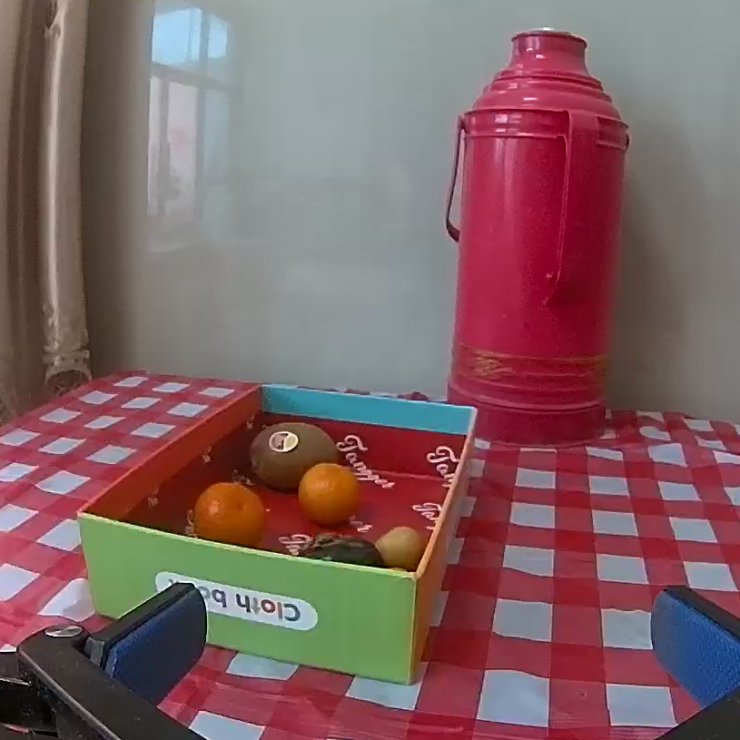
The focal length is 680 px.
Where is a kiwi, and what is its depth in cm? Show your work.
Location: (287, 448)
Endpoints: (254, 475), (323, 430)
Size in pixels = √((323 - 254)² + (475 - 430)²) = 82 px
True size ≈ 5.8 cm
Distance from the camera = focal length · true size / size in pixels = 680 · 5.8 / 82 = 48.1 cm
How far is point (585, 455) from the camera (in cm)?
56.9
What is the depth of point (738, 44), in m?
0.59
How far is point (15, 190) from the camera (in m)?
0.66
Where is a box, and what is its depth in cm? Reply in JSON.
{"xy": [363, 621], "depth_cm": 27.8}
